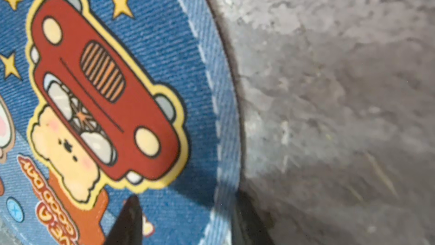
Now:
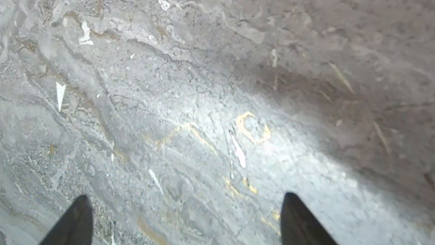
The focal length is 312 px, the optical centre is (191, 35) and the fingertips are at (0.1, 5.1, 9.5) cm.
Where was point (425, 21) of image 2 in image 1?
out of view
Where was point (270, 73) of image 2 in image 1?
[277, 151]
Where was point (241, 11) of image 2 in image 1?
[240, 63]
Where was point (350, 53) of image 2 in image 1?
[399, 146]
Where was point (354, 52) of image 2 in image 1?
[405, 146]
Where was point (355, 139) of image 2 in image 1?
out of view
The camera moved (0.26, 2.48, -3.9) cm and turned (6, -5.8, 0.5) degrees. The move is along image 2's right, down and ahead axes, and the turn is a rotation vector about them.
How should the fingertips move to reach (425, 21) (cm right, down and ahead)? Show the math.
In image 1: out of view, so can't triangulate
Estimated depth ≈ 9.0 cm
Right of the camera = (x − centre x) × depth / focal length = (425 − 191) × 9.0 / 312 = 6.8 cm
Down from the camera = (y − centre y) × depth / focal length = (21 − 35) × 9.0 / 312 = -0.4 cm
Offset = (right, down, depth) − fingertips = (6.8, -0.4, 9.0) − (0.1, 5.1, 9.5) = (6.7, -5.5, -0.5) cm
Would closing now pinch that exact spot? no
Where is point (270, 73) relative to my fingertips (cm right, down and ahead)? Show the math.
In image 1: (277, 151)
Lens distortion: small
Corrected for the turn = (277, 151) rotated by (-6, 5.8, -0.5) degrees = (318, 194)
Shift in y = 194 − 73 = 121 px
Pixels from centre = 194 − 35 = 159 px
Depth = (focal length × move down − pixels from centre × move ahead) / shift = (312 × 2.48 − 159 × (-3.9)) / 121 = (773.76 − (-620.1)) / 121 = 1393.86 / 121 = 11.5 cm
Right of the camera = (x − centre x) × depth / focal length = (270 − 191) × 11.5 / 312 = 2.9 cm
Down from the camera = (y − centre y) × depth / focal length = (73 − 35) × 11.5 / 312 = 1.4 cm
Offset = (right, down, depth) − fingertips = (2.9, 1.4, 11.5) − (0.1, 5.1, 9.5) = (2.8, -3.7, 2.0) cm
Would closing now pinch that exact spot? no
